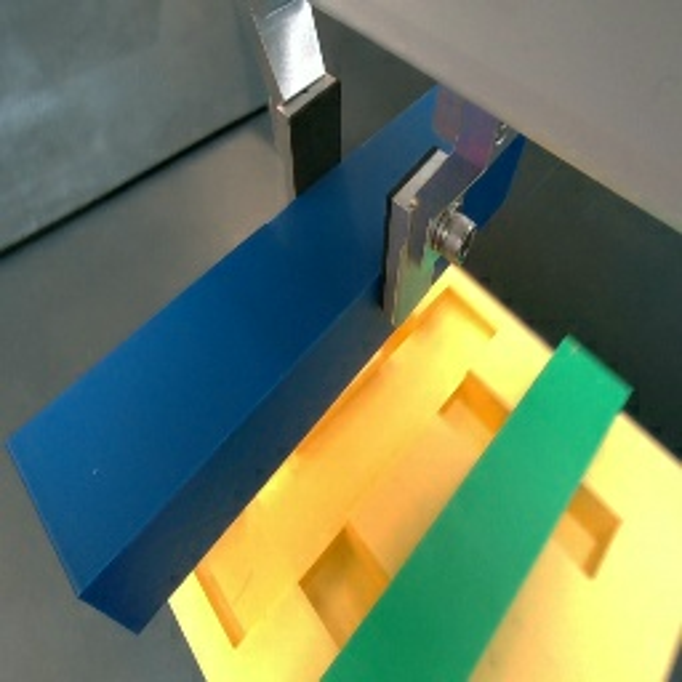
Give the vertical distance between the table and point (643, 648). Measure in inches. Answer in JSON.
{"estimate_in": 2}

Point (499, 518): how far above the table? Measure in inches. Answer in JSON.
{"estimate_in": 3}

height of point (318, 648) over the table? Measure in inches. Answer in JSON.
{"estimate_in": 2}

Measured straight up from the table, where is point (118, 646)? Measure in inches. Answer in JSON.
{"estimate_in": 0}

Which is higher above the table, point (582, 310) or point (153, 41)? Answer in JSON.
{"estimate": "point (153, 41)"}

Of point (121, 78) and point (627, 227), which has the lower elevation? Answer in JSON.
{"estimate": "point (121, 78)"}

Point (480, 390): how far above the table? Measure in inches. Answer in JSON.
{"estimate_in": 2}

